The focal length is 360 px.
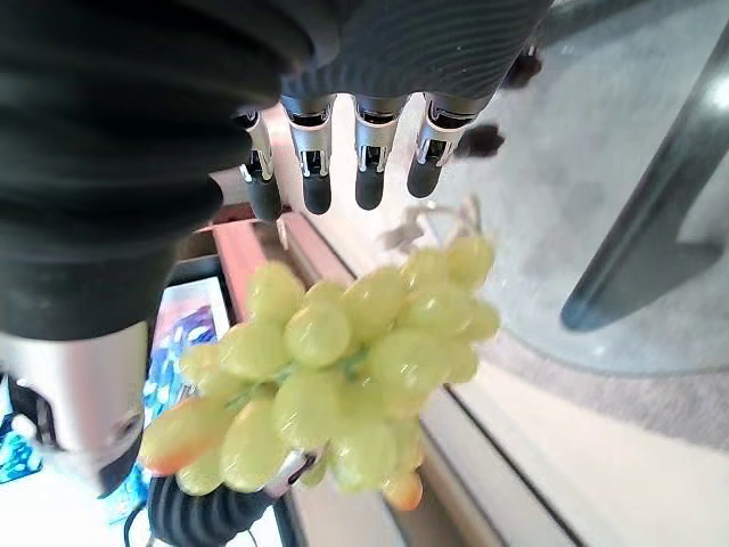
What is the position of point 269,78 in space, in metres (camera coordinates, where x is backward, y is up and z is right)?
(-0.065, 0.038, -0.014)

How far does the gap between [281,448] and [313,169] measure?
108mm

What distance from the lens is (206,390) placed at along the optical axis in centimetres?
14.0

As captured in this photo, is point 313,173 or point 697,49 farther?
point 697,49

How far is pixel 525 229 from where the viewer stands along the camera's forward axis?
62.9 centimetres

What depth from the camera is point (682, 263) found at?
43.5 cm

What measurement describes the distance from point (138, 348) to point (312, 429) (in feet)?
0.170

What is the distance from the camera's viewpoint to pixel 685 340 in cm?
45.4

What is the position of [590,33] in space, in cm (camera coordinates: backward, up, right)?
(-45.7, 32.6, 30.9)

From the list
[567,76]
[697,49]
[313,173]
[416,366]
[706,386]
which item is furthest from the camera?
[706,386]

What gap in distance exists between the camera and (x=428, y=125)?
0.126 metres

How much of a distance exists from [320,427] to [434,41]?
0.098 metres

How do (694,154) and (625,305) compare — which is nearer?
(694,154)

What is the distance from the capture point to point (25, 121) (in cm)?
4.3

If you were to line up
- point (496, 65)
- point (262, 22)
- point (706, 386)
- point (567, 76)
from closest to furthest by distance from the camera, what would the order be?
point (262, 22) → point (496, 65) → point (567, 76) → point (706, 386)

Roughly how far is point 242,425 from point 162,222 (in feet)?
0.247

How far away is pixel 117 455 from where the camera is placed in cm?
9.4

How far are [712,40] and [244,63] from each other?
1.751ft

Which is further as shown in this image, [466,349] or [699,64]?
[699,64]

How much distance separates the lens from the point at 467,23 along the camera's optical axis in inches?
2.72

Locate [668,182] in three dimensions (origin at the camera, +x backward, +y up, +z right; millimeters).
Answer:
(-424, 126, 378)

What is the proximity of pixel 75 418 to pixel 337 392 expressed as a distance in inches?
2.56

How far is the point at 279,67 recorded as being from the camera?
6.6 cm
